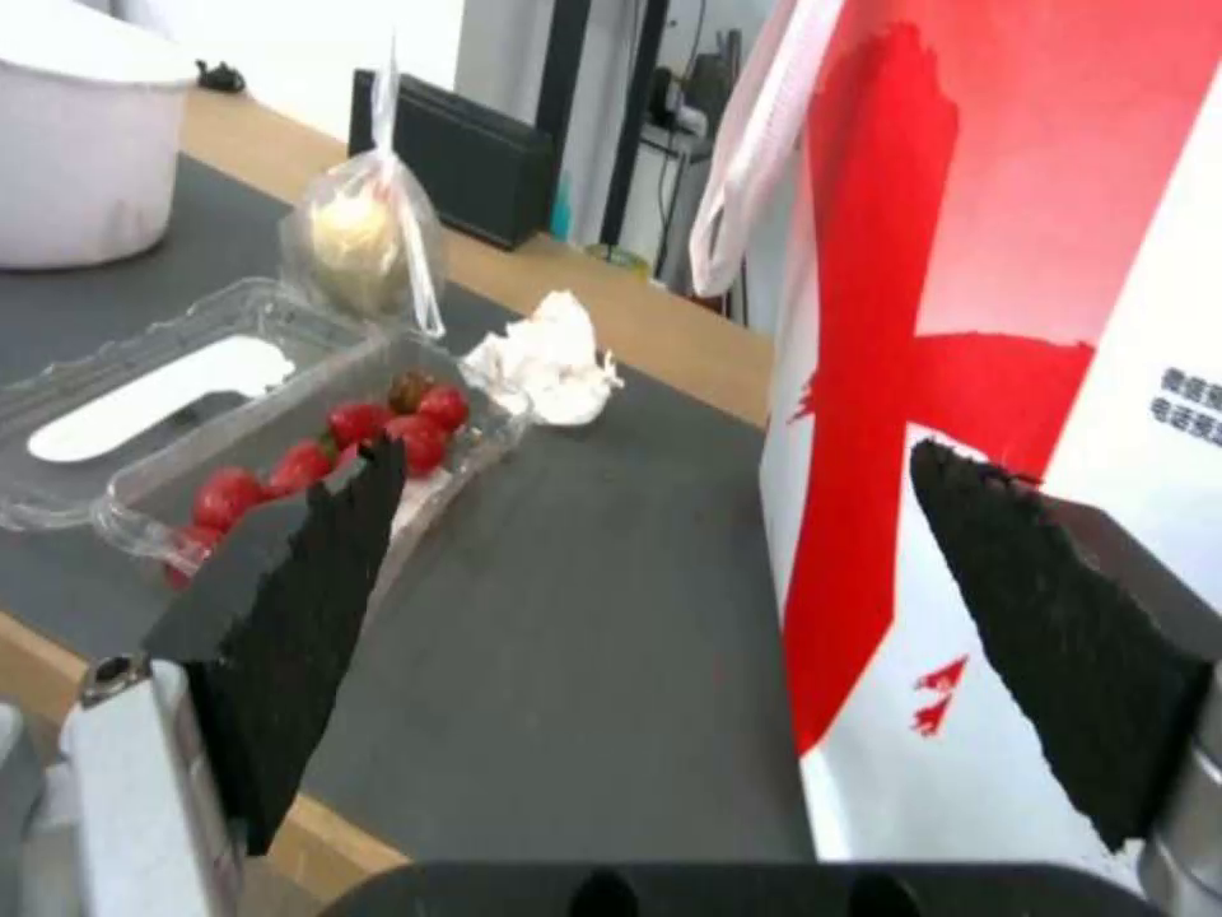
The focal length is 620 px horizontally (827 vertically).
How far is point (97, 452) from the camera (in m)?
0.284
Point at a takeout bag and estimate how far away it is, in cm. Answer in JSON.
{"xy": [1003, 275], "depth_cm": 17.9}
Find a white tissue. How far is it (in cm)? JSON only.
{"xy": [545, 361], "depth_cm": 44.3}
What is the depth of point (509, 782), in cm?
23.8
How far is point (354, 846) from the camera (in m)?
0.207
